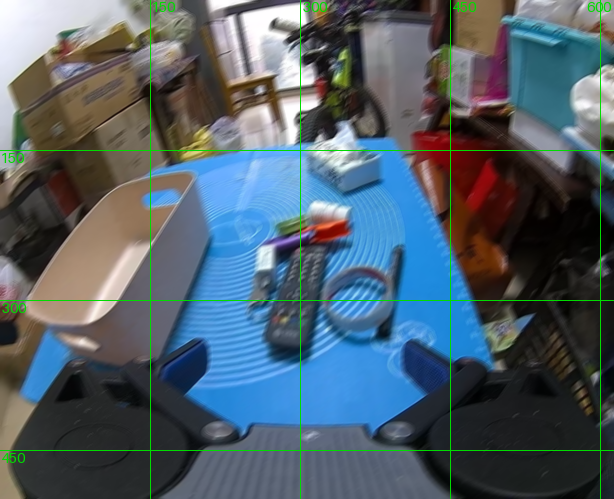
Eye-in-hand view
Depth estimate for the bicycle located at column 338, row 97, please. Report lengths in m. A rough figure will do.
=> 1.07
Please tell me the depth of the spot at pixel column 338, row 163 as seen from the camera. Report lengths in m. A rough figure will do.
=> 0.53
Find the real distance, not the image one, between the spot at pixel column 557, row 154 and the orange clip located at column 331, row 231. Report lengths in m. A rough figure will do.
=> 0.63
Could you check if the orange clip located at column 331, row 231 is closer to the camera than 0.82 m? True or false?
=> true
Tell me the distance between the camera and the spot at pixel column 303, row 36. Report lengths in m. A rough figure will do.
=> 1.18
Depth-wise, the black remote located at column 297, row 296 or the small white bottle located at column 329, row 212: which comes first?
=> black remote
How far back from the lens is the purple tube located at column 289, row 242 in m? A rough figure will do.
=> 0.43
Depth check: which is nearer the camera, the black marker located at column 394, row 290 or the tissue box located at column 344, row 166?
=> black marker
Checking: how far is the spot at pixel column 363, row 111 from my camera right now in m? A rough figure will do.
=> 1.68
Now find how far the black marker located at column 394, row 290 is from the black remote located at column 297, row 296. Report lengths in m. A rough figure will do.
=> 0.12
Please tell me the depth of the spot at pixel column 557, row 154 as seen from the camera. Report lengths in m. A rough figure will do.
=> 0.53
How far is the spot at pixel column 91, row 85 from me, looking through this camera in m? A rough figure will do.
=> 0.78
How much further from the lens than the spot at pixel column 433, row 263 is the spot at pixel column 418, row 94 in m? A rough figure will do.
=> 0.95
